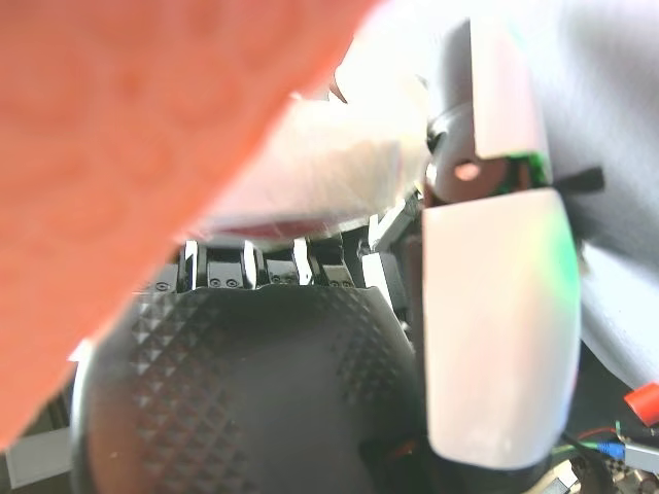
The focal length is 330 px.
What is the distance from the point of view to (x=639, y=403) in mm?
295
